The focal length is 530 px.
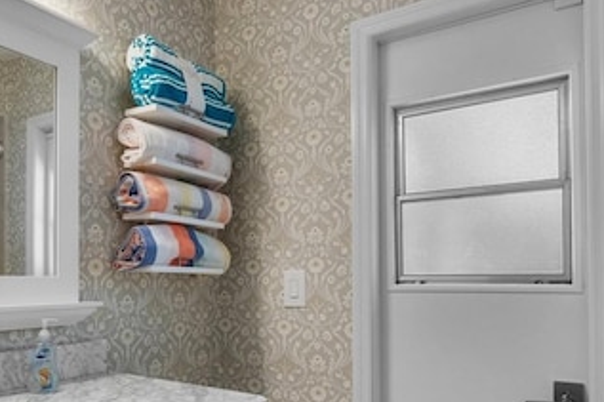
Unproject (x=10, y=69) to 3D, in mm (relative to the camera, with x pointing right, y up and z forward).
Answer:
(-835, 375, 1464)

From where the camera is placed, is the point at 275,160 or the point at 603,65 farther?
the point at 275,160

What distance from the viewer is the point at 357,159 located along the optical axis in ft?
6.53

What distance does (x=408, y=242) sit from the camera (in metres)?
1.99

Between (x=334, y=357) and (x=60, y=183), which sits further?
(x=334, y=357)

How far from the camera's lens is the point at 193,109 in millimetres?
1898

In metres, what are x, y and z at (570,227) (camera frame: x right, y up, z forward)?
(0.78, -0.10, 1.77)

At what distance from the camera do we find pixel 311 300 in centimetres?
202

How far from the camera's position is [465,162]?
6.37ft

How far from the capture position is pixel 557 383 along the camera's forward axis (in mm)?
1691

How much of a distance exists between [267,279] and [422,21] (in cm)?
105

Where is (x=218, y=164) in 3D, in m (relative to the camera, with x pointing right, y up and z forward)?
(-0.33, 0.13, 2.02)

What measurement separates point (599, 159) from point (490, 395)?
767 mm

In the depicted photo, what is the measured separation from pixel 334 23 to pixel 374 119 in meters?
0.40

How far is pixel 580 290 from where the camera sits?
1.70 meters

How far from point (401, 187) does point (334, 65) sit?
52 cm

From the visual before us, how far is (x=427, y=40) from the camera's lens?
205 cm

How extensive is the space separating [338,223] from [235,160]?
54 cm

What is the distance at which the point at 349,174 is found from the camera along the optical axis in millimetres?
2015

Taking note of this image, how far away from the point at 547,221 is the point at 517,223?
8 cm
